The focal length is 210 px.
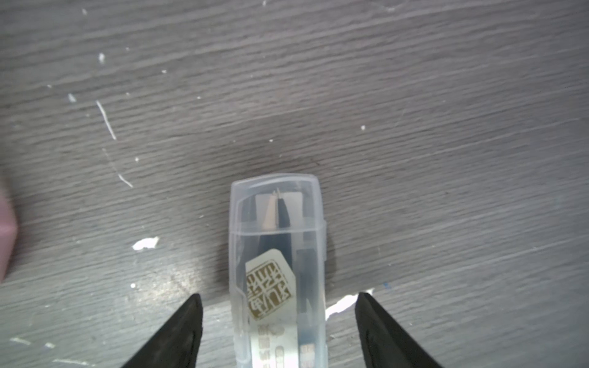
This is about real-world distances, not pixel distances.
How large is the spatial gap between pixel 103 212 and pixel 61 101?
4.8 centimetres

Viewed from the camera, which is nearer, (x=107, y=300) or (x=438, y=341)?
(x=107, y=300)

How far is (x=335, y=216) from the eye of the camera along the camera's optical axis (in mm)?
107

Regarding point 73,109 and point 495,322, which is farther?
point 495,322

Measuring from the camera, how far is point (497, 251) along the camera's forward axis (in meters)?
0.118

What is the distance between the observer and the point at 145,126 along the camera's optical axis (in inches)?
3.68

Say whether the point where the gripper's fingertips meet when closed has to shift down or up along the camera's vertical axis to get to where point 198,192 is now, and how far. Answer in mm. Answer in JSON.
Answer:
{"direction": "up", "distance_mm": 47}

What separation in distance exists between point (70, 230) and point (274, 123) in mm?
106

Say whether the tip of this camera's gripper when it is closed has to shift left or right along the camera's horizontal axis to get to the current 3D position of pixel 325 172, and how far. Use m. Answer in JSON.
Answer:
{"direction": "right", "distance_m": 0.022}

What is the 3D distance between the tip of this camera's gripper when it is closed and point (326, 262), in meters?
0.031

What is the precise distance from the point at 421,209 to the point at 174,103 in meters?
0.133

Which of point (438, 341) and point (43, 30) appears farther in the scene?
point (438, 341)

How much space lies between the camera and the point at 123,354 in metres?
0.107

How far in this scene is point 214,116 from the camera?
0.095 m

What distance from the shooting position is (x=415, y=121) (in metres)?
0.104

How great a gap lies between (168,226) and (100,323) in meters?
0.060

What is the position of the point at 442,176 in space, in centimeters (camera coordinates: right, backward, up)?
(8.4, -10.9, 0.4)

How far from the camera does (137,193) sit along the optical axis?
9.7 cm

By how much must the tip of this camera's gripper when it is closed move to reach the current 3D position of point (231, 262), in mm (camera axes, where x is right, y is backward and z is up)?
(-23, -2, 17)

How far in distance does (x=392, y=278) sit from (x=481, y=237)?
0.055 m

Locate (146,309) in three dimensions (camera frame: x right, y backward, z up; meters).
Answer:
(-0.069, -0.105, -0.059)

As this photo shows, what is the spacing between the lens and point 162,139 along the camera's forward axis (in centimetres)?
9.5

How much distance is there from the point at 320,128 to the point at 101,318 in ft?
0.462

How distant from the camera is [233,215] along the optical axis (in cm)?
9.6

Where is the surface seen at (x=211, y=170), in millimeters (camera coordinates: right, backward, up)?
(-34, -98, 7)
